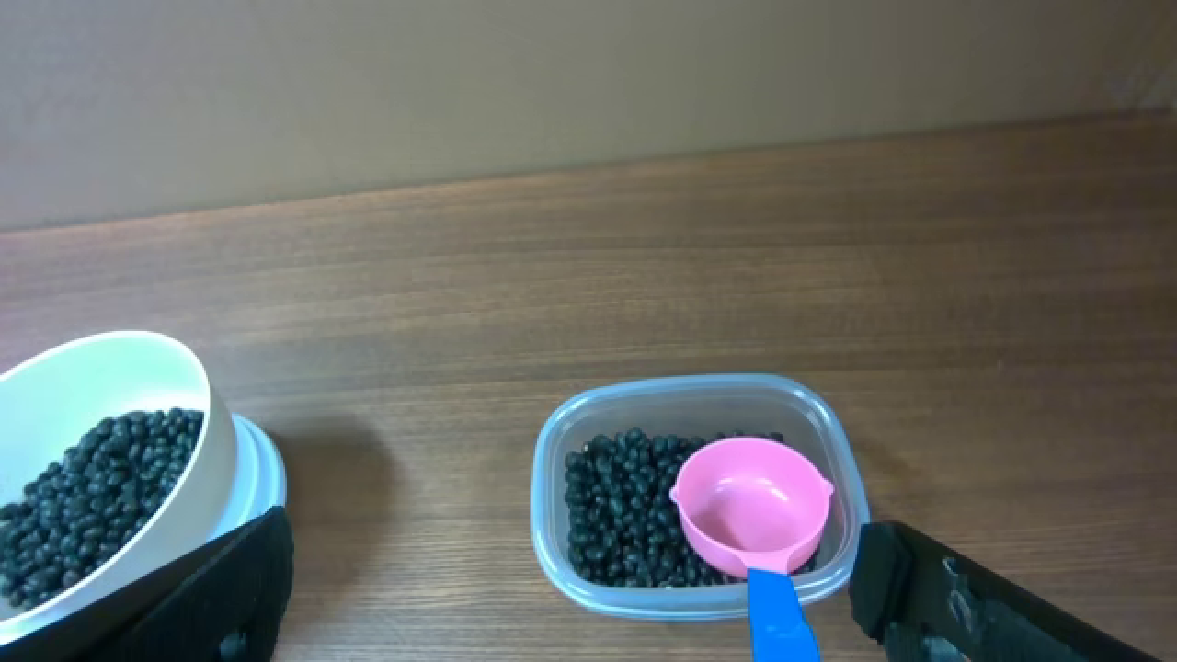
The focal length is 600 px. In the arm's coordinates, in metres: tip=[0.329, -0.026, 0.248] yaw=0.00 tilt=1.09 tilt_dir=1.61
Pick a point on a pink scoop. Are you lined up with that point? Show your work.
Pink scoop: pixel (749, 506)
Where the gripper would land, going straight down: below the image
Error right in the image ~ 0.070 m
Error up in the image ~ 0.091 m
Image right, in the arm's axes = (cos(yaw), sin(yaw)) = (cos(0.00), sin(0.00)) = (1.000, 0.000)
Image up, in the arm's axes = (-sin(yaw), cos(yaw)) = (0.000, 1.000)
Move = error right * image right + error up * image up = 0.070 * (1.000, 0.000) + 0.091 * (0.000, 1.000) = (0.070, 0.091) m
New position = tip + move = (0.329, -0.026) + (0.070, 0.091) = (0.399, 0.065) m
Length of the move = sqrt(0.070**2 + 0.091**2) = 0.115 m
Lined up (within 0.02 m)? 0.115 >= 0.02, so no
